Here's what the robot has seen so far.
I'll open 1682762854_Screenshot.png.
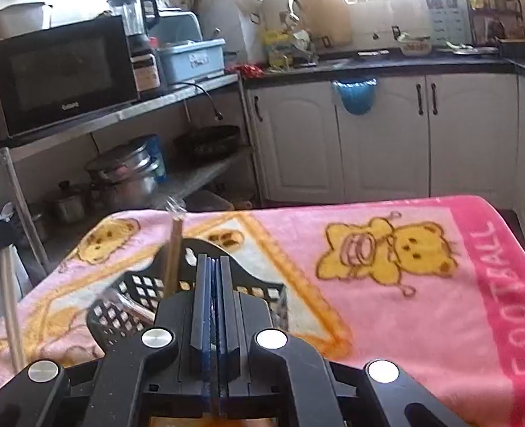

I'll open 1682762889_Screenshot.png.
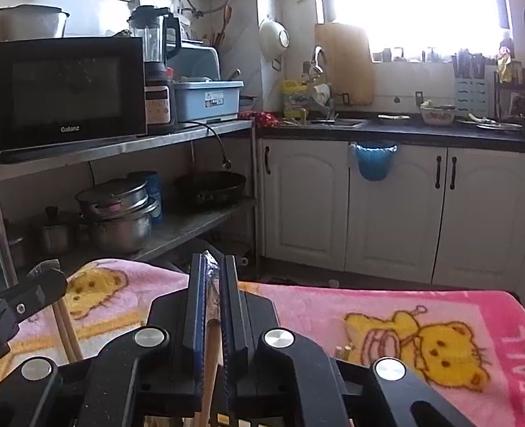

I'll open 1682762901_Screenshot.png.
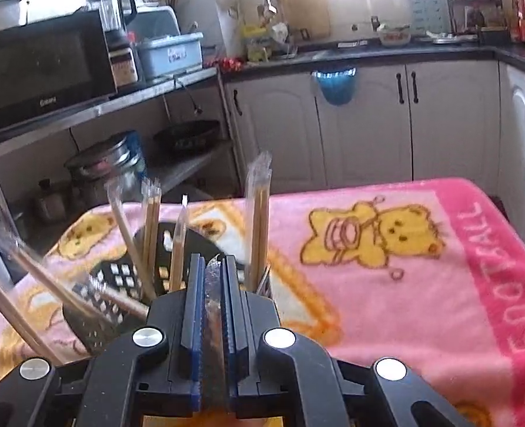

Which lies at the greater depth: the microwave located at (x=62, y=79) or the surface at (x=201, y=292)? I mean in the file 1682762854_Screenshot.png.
the microwave located at (x=62, y=79)
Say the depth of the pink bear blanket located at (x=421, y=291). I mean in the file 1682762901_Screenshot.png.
15.3 inches
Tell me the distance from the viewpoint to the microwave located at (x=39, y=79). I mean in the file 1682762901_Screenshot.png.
29.3 inches
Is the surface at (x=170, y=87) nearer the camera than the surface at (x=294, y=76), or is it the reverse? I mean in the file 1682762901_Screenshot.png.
the surface at (x=170, y=87)
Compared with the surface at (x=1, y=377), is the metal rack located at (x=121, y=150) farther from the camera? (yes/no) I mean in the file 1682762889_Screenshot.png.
yes
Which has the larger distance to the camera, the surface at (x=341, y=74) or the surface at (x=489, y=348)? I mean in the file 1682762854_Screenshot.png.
the surface at (x=341, y=74)
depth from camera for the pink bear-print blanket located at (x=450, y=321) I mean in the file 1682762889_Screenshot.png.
18.8 inches
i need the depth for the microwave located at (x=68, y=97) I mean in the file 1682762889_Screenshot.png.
28.4 inches
